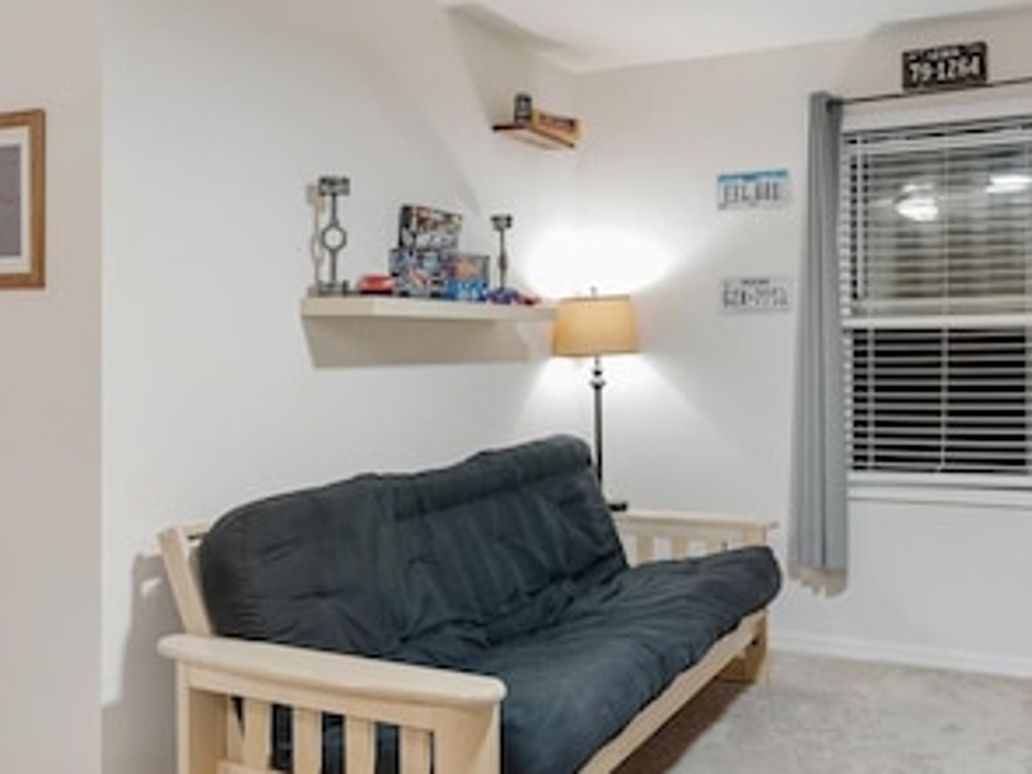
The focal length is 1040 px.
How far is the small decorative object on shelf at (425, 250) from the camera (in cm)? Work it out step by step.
Edge pixels: (423, 204), (423, 297)
Actual span: about 30.7 cm
Span in the image = 297 - 204 = 93 px
Distance from the camera = focal length * actual span / span in the image = 1040 * 30.7 / 93 = 343.3 cm
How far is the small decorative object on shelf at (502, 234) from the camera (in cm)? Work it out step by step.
Edge pixels: (502, 212), (502, 288)
Actual span: about 29.0 cm
Span in the image = 288 - 212 = 76 px
Distance from the camera = focal length * actual span / span in the image = 1040 * 29.0 / 76 = 396.8 cm
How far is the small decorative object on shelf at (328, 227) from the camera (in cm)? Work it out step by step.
Edge pixels: (330, 175), (330, 294)
Actual span: about 35.0 cm
Span in the image = 294 - 175 = 119 px
Distance from the camera = focal length * actual span / span in the image = 1040 * 35.0 / 119 = 305.9 cm
